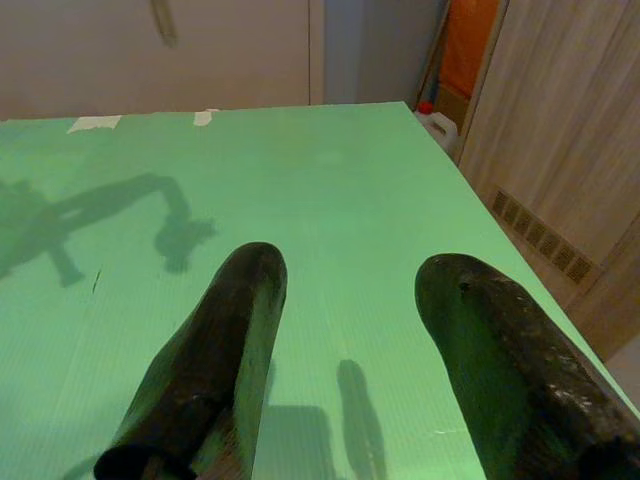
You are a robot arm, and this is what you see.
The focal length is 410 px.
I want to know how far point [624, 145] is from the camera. Approx. 0.563 metres.
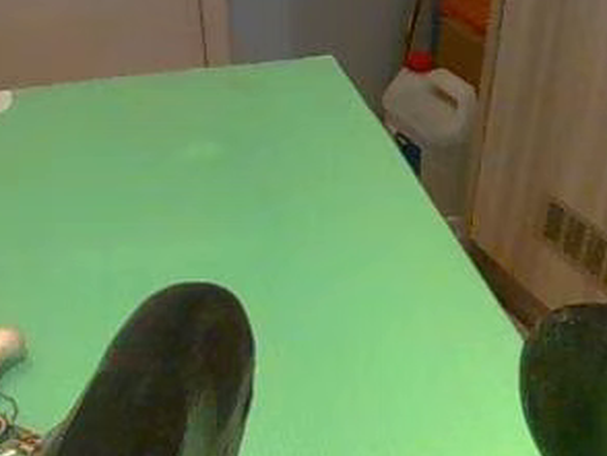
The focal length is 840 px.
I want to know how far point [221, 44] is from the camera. Approx. 1.095 metres.
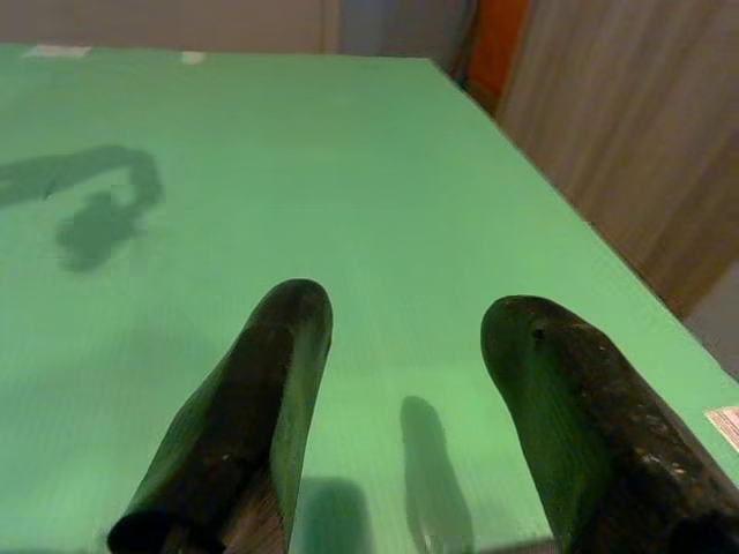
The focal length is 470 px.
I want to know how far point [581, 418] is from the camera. Approx. 0.064 metres.
